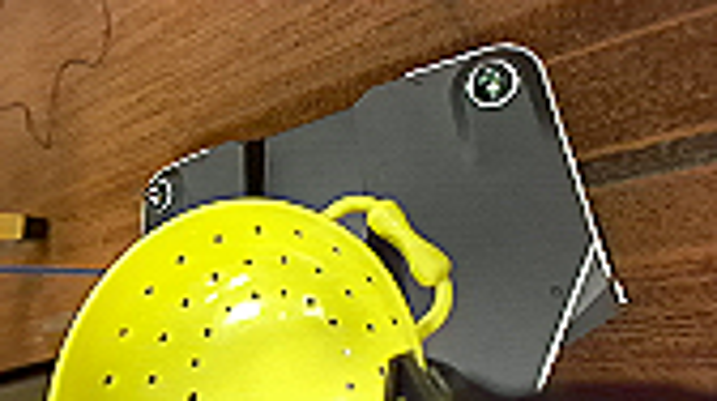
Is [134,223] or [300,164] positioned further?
[134,223]

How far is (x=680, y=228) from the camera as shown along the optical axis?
0.571m

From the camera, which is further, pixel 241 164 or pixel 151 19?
pixel 151 19

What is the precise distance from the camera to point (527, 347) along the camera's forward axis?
14.30 inches

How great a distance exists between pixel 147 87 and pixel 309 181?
0.788 metres

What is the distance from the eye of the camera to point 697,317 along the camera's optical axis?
55.5 cm

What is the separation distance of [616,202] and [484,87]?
344mm

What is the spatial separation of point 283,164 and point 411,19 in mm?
421

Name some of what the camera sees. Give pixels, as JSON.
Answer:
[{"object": "yellow bowl", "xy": [236, 322]}]

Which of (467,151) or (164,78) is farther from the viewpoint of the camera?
(164,78)

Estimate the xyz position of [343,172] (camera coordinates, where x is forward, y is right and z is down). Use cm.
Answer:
(54.9, -2.0, -3.9)

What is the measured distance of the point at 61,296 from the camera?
117.5 cm

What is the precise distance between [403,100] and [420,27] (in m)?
0.375

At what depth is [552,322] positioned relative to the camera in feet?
1.178

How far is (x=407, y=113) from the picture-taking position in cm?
47.6

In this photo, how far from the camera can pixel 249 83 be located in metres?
0.946

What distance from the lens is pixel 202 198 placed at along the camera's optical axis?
0.623 meters

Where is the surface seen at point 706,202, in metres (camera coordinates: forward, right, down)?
(0.561, 0.509, 0.003)
